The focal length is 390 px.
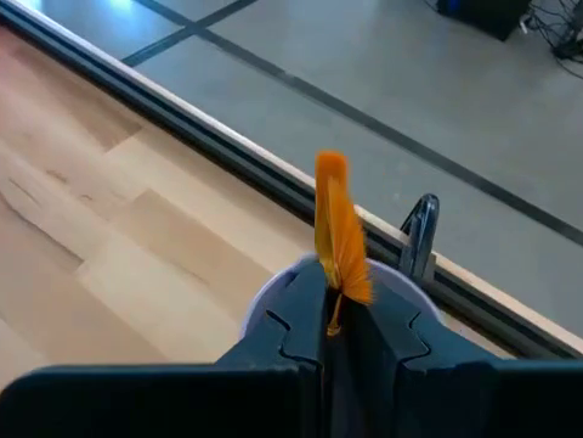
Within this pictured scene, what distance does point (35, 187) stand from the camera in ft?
1.012

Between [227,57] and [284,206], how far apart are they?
1652mm

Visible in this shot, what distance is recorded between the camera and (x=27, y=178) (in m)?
0.313

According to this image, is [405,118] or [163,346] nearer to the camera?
[163,346]

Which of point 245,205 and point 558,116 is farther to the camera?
point 558,116

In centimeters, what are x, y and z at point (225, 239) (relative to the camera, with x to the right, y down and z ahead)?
(-5.0, 1.5, 30.1)

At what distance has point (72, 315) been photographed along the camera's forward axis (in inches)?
10.11

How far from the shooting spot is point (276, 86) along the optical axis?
1.707 meters

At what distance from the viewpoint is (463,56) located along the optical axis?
201.5 cm

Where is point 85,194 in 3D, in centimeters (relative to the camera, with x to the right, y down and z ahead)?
(-16.0, -2.0, 31.0)

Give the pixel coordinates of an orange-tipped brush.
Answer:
(338,231)

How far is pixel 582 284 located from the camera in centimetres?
131.1

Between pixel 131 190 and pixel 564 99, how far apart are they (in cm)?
225.6

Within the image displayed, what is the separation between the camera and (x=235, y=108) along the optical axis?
160.0 cm

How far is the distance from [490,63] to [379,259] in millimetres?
2139

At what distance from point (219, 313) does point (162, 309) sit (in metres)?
0.038

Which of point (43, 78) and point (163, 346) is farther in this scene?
point (43, 78)

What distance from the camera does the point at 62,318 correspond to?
0.256 meters
